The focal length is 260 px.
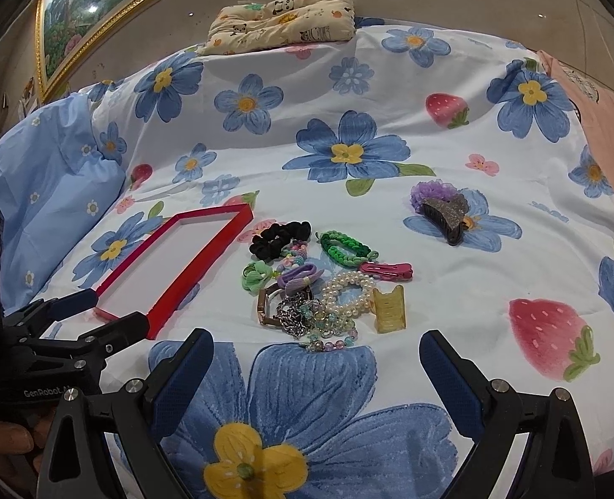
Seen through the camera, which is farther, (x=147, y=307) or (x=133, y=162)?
(x=133, y=162)

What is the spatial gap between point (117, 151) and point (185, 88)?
0.38 m

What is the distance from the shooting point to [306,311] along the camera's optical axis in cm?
24.4

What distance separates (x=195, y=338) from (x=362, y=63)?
684 millimetres

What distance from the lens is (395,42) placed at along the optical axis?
0.48 m

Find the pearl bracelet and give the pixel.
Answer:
(348, 295)

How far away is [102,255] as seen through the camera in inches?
19.46

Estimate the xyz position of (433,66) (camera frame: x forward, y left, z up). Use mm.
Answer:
(477, -311, 464)

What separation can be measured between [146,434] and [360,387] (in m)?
0.15

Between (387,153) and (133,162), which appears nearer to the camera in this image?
(387,153)

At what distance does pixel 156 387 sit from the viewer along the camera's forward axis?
2.63 inches

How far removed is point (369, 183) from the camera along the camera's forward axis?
0.44 meters

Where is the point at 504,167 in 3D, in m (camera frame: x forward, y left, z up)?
(0.431, -0.433, 0.186)

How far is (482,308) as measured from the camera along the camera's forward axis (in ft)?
0.67

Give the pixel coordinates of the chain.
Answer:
[294,318]

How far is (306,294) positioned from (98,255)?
1.883 ft

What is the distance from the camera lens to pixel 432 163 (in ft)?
1.58

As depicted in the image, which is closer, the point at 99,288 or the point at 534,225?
the point at 534,225

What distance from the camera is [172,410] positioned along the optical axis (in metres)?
0.07
